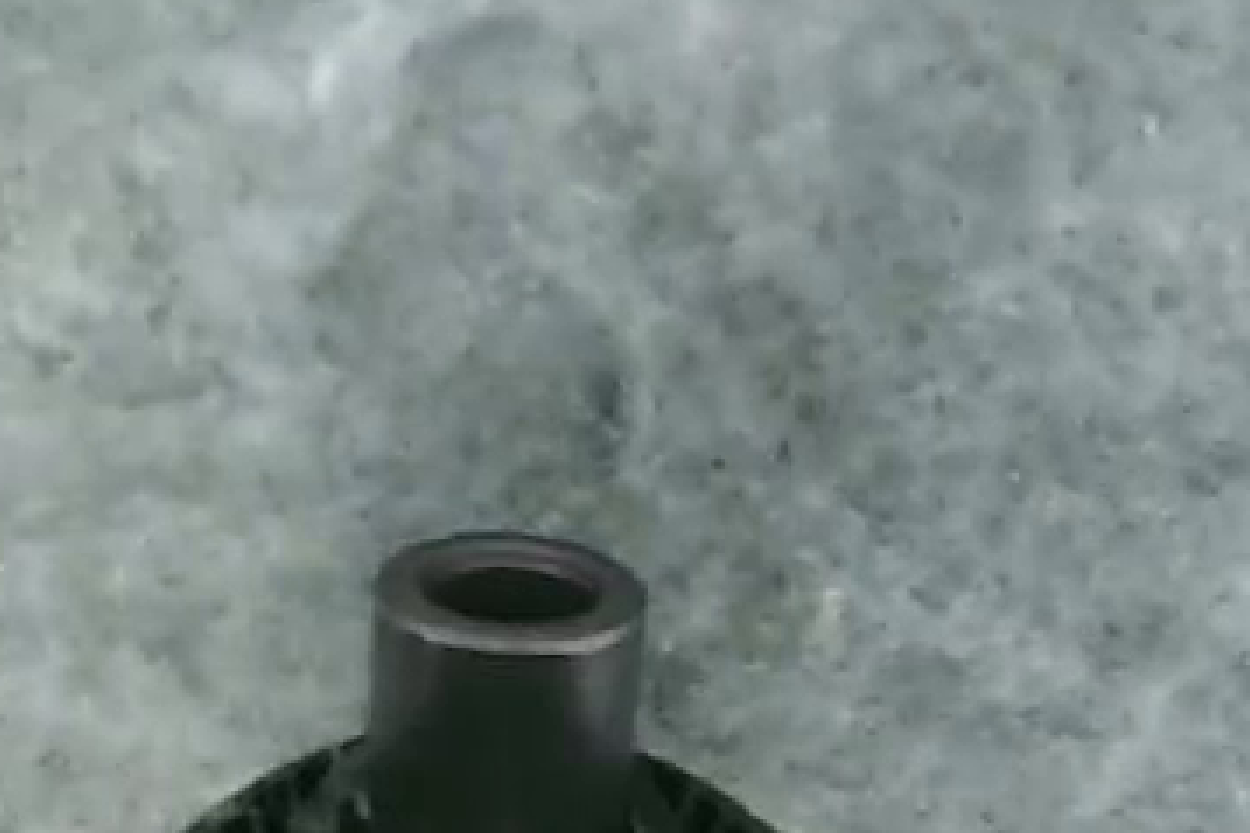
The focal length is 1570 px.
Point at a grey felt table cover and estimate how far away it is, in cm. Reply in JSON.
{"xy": [1125, 225], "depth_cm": 12.6}
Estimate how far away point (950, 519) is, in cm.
12.9
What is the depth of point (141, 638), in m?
0.126
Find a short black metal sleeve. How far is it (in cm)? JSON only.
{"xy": [502, 715], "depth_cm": 10.3}
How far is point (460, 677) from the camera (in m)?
0.102
